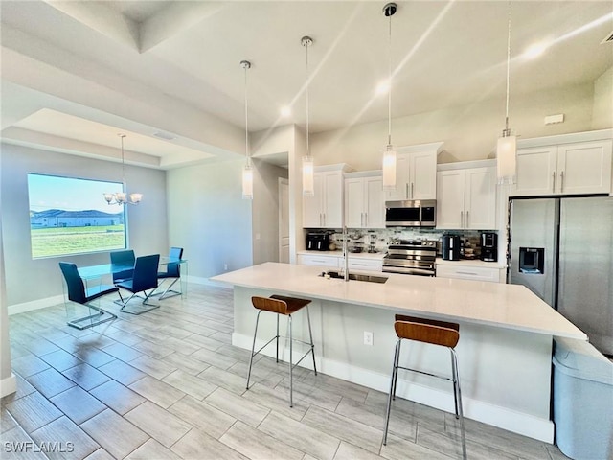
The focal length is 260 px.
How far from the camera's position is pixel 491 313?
159 centimetres

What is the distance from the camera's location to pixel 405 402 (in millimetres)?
2102

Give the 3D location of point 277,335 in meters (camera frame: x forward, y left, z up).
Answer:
(2.56, 0.29, -1.05)

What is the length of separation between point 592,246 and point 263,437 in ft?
11.7

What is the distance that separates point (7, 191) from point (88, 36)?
349 centimetres

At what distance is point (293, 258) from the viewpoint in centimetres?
454

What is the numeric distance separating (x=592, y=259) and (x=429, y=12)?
2878 mm

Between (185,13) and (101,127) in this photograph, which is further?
(101,127)

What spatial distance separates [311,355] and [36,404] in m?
2.28

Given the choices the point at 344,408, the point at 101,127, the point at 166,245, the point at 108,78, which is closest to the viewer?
the point at 344,408

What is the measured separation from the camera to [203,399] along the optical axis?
2.16 meters

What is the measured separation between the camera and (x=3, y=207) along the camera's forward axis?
399 cm

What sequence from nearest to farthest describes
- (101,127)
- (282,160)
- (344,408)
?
1. (344,408)
2. (101,127)
3. (282,160)

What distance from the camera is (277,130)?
4.57 meters

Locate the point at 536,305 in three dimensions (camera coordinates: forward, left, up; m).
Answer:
(1.75, -1.55, -0.51)

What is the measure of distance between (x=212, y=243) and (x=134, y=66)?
12.0 feet

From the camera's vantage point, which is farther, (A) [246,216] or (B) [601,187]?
(A) [246,216]

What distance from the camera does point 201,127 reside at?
3.89 m

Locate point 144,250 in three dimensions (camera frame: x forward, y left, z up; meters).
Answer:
(6.06, 3.79, -0.48)

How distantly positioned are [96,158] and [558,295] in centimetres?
759

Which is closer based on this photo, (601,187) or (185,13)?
(185,13)

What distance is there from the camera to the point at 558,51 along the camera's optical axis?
8.34 feet

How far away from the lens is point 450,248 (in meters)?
3.60
